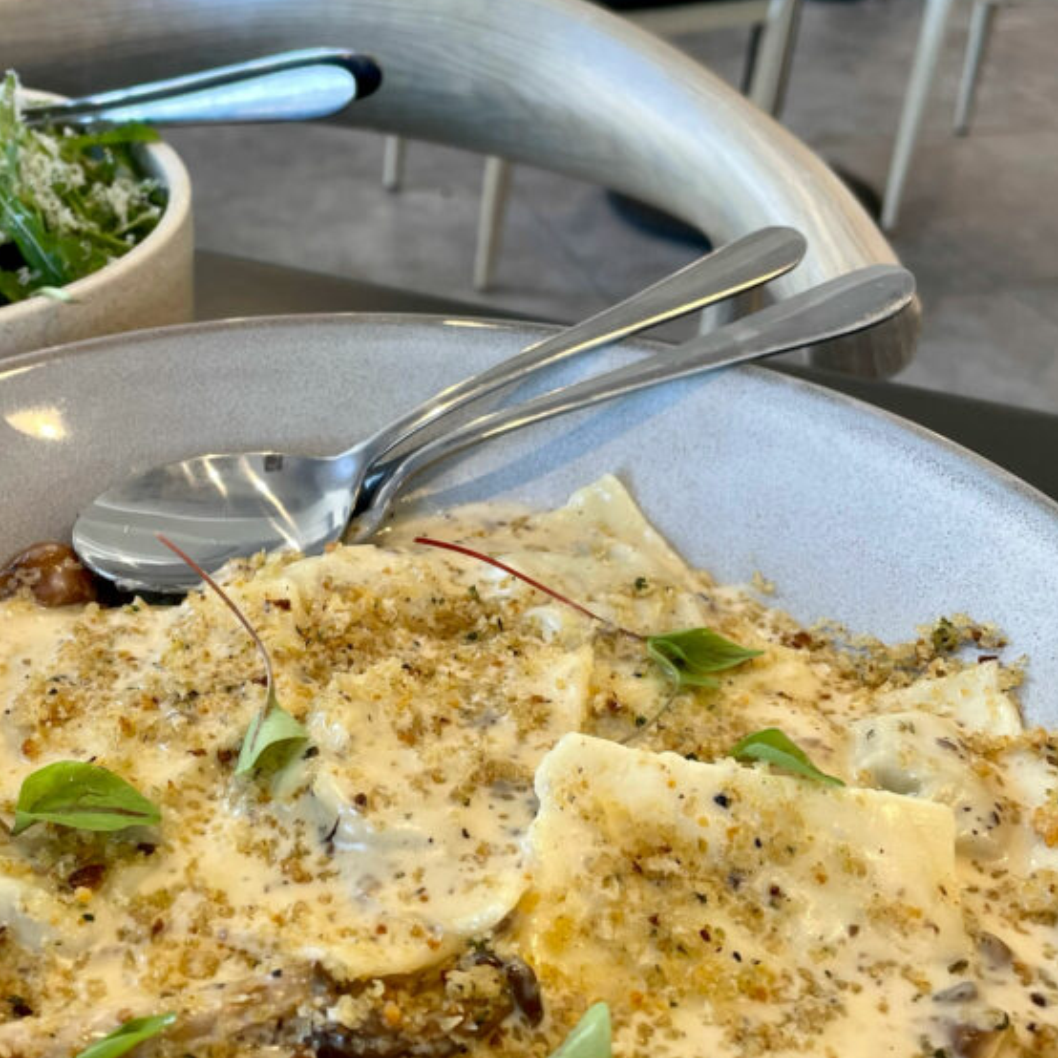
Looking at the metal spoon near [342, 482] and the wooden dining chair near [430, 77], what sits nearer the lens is the metal spoon.
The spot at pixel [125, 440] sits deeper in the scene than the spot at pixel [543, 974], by 10.7cm.
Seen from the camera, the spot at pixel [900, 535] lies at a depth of 50.6cm.
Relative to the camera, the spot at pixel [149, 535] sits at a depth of 51.9cm.
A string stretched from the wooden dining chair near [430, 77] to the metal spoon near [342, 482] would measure 28.9cm.
